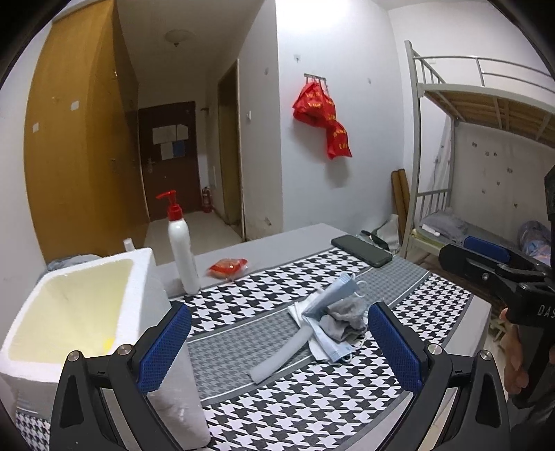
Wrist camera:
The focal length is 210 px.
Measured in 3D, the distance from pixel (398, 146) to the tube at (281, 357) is 2443 millimeters.
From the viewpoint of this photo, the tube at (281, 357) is 251 millimeters away.
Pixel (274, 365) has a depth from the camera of 240 millimeters.
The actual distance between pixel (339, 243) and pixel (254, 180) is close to 1459 millimeters.
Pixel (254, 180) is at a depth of 1850 millimeters.
